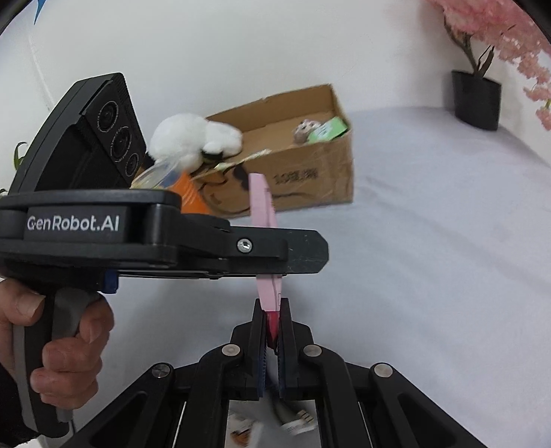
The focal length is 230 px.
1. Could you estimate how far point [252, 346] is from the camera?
Approximately 7.9 centimeters.
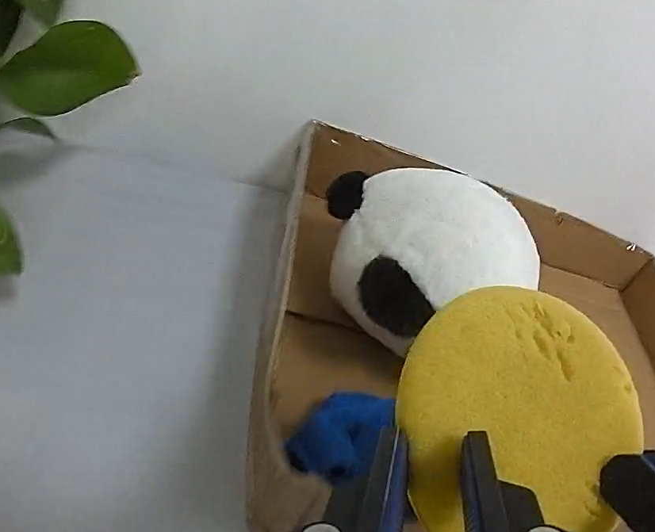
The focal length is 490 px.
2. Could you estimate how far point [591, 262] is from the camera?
Approximately 52.3 centimeters.
